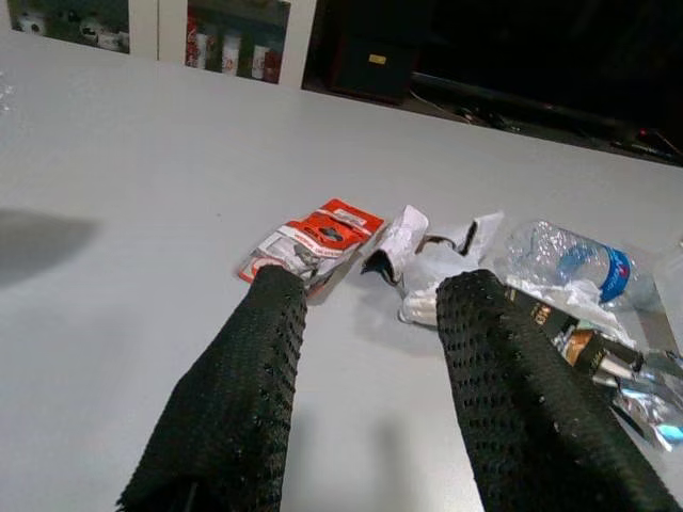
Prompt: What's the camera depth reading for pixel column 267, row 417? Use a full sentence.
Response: From where the picture was taken, pixel column 267, row 417 is about 6.5 centimetres away.

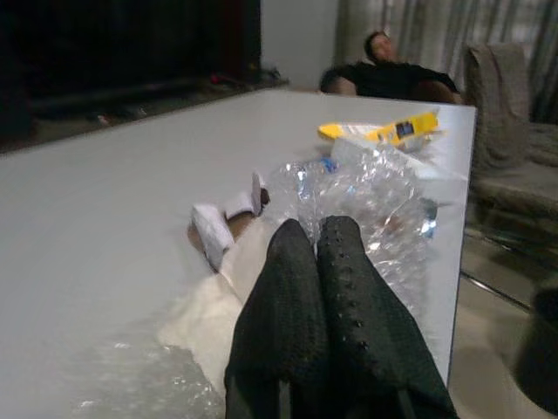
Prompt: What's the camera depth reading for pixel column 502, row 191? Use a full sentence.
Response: From where the picture was taken, pixel column 502, row 191 is about 115.4 centimetres away.

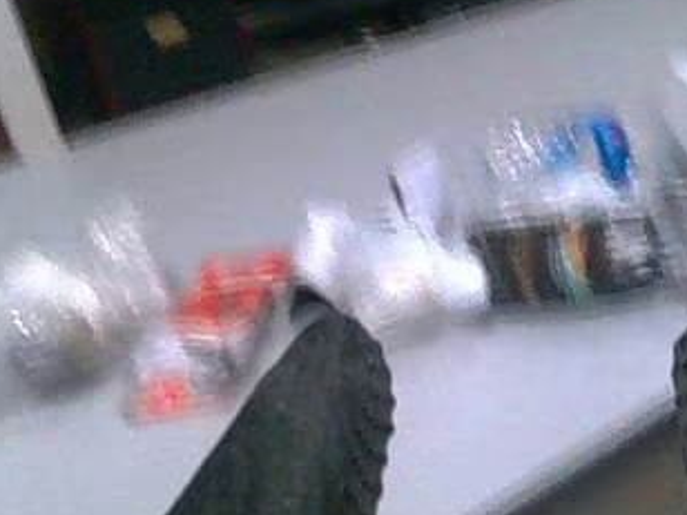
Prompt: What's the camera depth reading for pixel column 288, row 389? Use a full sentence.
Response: From where the picture was taken, pixel column 288, row 389 is about 8.1 centimetres away.

